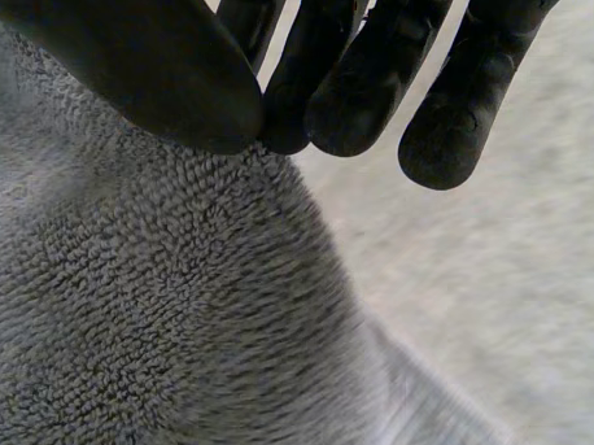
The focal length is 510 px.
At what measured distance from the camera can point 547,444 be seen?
652 mm

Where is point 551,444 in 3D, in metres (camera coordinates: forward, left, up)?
(0.650, -0.312, -0.271)

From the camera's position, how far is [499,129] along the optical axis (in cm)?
65.7

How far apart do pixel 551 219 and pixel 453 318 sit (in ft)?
0.583

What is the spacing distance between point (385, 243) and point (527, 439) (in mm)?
299

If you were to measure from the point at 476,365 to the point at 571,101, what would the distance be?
35.2cm

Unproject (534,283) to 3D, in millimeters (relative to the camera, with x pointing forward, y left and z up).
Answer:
(649, -295, -75)

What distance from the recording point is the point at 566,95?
2.038 feet

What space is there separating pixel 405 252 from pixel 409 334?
0.113 meters

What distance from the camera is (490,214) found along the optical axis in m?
0.668

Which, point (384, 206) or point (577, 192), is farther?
point (384, 206)

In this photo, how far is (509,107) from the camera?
65.1 cm

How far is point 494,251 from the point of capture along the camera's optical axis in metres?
0.668

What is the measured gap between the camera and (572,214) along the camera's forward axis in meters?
0.626

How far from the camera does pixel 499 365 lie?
2.206 ft

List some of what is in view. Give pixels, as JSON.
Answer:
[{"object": "towel", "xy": [101, 315]}]
